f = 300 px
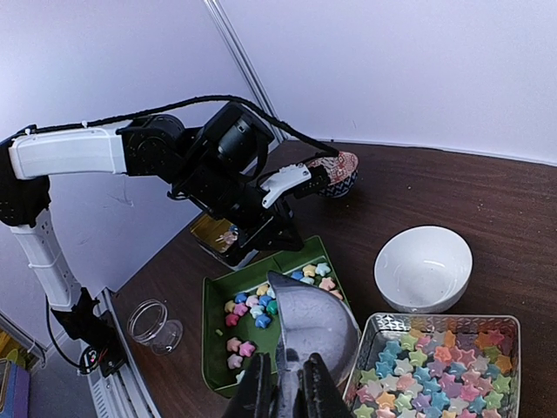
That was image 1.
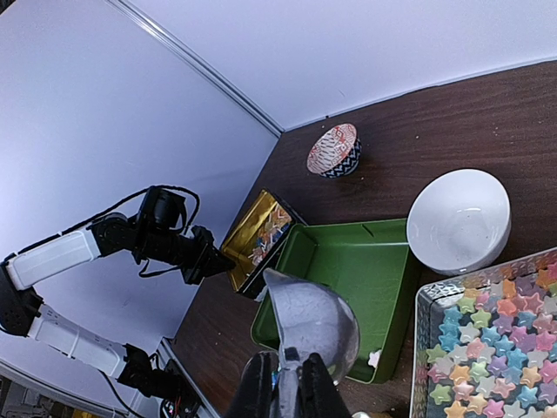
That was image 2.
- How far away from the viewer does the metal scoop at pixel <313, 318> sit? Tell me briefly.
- I'd say 112 millimeters.
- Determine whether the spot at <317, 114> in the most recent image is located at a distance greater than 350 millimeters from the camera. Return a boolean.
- true
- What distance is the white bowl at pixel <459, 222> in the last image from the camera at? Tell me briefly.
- It's 306 millimeters away.
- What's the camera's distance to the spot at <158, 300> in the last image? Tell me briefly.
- Close to 727 millimeters.
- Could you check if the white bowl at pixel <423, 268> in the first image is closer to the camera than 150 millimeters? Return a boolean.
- false
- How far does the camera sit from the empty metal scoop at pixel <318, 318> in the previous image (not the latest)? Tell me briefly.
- It's roughly 117 millimeters from the lens.
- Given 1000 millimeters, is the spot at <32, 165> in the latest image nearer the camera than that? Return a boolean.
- true
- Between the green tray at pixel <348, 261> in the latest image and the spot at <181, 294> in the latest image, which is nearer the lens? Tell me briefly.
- Looks like the green tray at pixel <348, 261> in the latest image.
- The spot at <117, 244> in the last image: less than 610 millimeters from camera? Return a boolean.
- true
